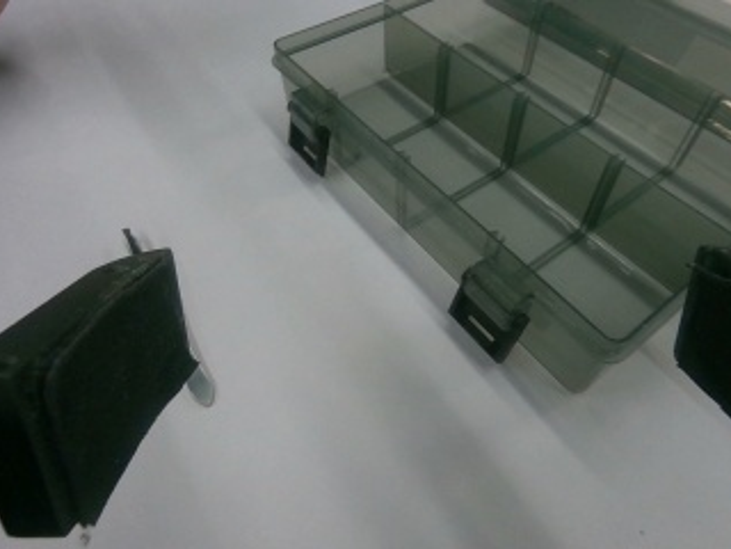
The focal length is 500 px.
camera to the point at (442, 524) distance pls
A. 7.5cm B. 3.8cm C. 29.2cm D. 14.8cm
D
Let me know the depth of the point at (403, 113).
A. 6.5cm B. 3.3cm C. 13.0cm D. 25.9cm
D
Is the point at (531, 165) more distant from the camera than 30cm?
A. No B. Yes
A
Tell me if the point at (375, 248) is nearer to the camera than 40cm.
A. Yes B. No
A
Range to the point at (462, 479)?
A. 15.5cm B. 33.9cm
A
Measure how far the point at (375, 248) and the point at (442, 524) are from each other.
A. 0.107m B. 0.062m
A
